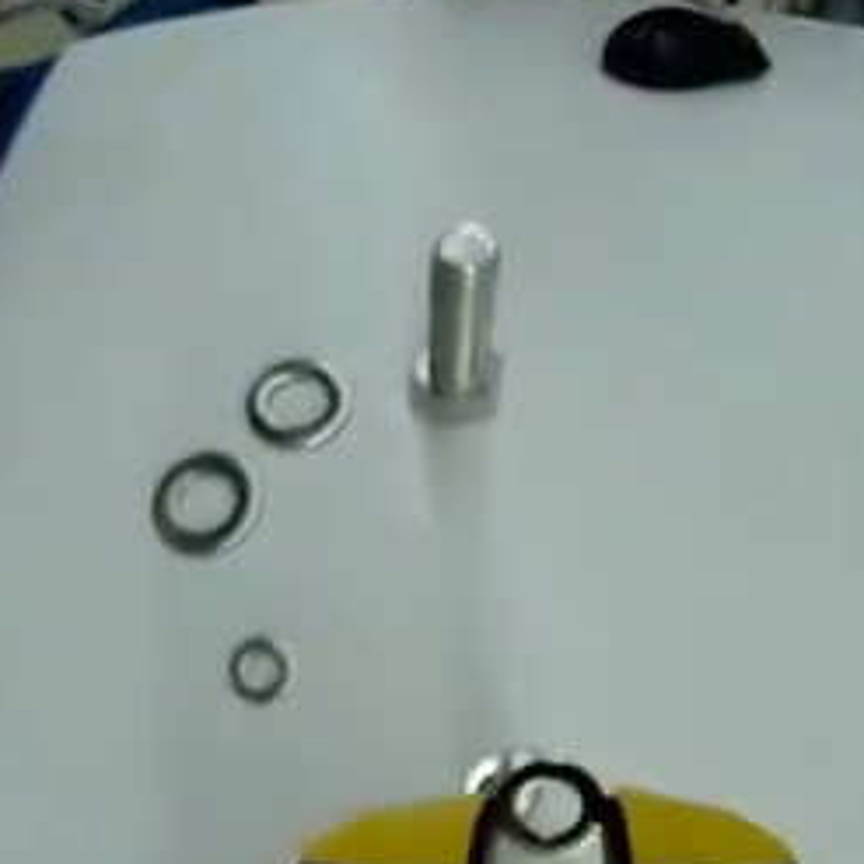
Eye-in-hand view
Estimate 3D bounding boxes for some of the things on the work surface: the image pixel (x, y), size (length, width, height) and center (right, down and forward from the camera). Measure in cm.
- silver metal bolt: [456, 376]; [2.6, 2.0, 6.8]; [0.7, -2.9, 22.6] cm

